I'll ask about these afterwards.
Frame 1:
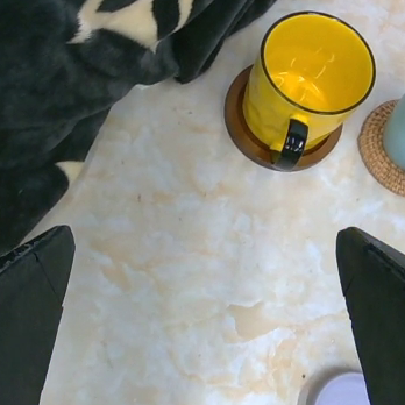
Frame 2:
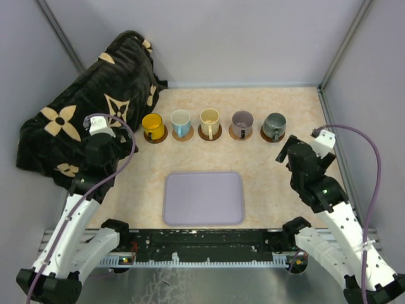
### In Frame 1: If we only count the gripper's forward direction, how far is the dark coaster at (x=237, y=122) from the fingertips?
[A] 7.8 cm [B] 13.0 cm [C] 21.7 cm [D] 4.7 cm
C

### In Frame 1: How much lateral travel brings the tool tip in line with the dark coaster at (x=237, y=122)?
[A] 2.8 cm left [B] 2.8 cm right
B

